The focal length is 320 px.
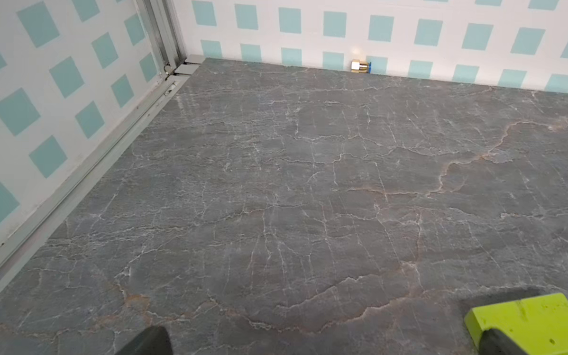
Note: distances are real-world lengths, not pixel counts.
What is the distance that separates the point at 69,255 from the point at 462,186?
303 millimetres

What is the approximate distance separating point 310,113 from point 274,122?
40mm

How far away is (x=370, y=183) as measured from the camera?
265 millimetres

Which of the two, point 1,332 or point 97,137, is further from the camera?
point 97,137

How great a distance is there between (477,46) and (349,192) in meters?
0.274

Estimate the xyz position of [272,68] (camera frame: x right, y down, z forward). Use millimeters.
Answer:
(-12, -132, 410)

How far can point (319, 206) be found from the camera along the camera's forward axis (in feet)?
0.829

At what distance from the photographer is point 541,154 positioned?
0.273m

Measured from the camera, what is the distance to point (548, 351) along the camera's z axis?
6.16 inches

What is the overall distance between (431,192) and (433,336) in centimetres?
11.1

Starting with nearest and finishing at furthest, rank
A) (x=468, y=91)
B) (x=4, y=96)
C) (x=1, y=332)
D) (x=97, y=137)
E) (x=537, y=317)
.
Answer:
(x=537, y=317), (x=1, y=332), (x=4, y=96), (x=468, y=91), (x=97, y=137)

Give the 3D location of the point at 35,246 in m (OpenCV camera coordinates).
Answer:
(-0.180, 0.047, 0.258)

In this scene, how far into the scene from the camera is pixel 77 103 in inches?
14.24

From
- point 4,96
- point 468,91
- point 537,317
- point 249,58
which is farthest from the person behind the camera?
point 249,58

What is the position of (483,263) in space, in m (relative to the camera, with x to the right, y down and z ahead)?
(0.139, 0.056, 0.208)

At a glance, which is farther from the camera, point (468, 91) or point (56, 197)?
point (468, 91)

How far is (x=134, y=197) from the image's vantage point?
274mm

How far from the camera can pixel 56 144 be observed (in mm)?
344

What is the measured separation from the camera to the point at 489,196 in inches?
9.67

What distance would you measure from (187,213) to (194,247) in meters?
0.032

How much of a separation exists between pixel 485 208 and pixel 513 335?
10.1 cm

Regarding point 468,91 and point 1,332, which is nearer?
point 1,332

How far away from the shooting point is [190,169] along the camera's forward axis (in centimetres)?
29.2
